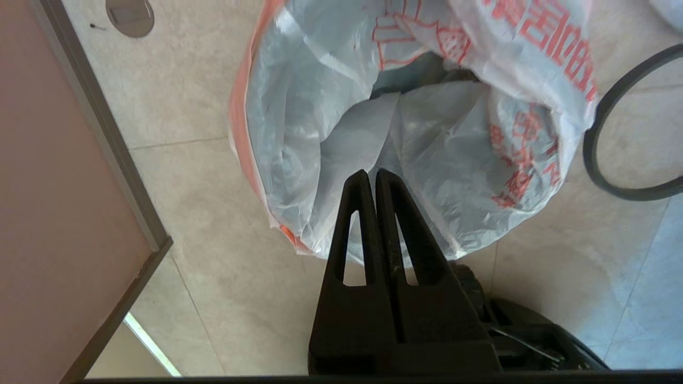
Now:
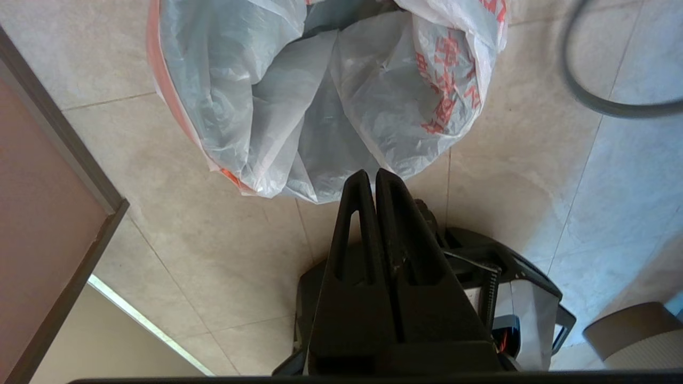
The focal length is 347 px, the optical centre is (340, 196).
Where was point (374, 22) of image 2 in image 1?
[440, 89]
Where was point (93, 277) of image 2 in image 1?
[128, 314]
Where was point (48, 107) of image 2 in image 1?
[118, 146]
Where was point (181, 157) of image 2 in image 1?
[230, 201]
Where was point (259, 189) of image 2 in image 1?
[317, 250]
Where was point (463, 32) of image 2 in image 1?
[548, 109]
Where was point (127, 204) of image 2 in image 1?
[171, 242]
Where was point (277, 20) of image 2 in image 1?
[349, 83]
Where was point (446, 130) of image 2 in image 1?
[519, 205]
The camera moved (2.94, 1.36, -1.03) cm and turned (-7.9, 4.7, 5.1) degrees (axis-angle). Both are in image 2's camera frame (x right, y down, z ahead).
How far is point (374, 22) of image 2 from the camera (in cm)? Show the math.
In image 1: (440, 89)
Lens distortion: small
Corrected for the turn = (440, 89) rotated by (7.9, -4.7, -5.1) degrees = (402, 29)
Parallax in x = 402 - 374 = 28 px
Pixels from centre = 402 - 340 = 62 px
Depth = (focal length * move right - pixels from centre * move ahead) / parallax = (347 * 2.94 - 62 * (-1.03)) / 28 = (1020.18 - (-63.86)) / 28 = 1084.04 / 28 = 38.7 cm
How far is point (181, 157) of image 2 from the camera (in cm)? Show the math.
In image 1: (230, 201)
Lens distortion: small
Corrected for the turn = (230, 201) rotated by (7.9, -4.7, -5.1) degrees = (196, 164)
Parallax in x = 196 - 181 = 15 px
Pixels from centre = 196 - 340 = -144 px
Depth = (focal length * move right - pixels from centre * move ahead) / parallax = (347 * 2.94 - (-144) * (-1.03)) / 15 = (1020.18 - 148.32) / 15 = 871.86 / 15 = 58.1 cm
